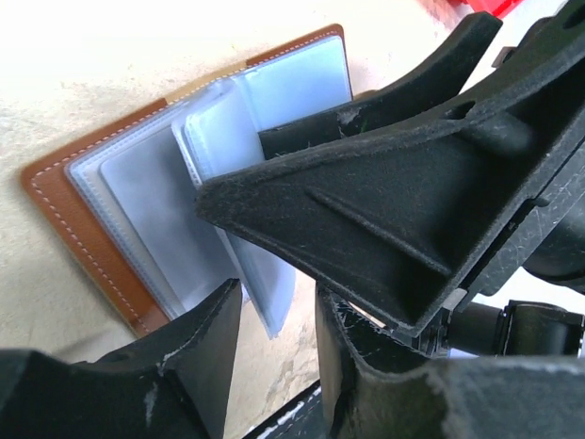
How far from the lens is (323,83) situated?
18.5cm

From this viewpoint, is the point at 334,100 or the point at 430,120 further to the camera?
the point at 334,100

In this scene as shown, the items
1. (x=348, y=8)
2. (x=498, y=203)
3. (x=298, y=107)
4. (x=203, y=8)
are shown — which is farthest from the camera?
(x=348, y=8)

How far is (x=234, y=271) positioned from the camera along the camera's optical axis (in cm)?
17.8

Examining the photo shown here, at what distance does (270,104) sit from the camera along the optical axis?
0.172 meters

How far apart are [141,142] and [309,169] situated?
6.5 centimetres

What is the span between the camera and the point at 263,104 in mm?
169

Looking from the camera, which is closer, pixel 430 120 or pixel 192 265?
pixel 430 120

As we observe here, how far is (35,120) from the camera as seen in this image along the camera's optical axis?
11.2 cm

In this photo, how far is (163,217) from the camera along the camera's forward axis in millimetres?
143

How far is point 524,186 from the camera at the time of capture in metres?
0.091

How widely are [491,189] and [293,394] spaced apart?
0.196 m

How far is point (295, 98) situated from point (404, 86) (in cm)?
5.2

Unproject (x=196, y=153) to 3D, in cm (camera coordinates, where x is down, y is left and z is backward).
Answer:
(-2.0, 3.0, -11.3)

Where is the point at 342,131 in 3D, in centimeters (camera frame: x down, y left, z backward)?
(-3.9, -2.2, -16.3)

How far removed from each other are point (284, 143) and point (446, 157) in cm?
8.1

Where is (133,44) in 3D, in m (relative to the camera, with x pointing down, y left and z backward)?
(-0.063, 0.057, -0.132)

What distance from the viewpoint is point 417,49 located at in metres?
0.319

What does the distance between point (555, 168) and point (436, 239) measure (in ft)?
0.115

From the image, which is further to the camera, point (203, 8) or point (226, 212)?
point (203, 8)

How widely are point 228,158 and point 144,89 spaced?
4.4cm

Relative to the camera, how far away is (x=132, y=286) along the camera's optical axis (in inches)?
5.46

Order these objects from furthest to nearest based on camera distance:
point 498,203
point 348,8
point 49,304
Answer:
point 348,8 → point 49,304 → point 498,203
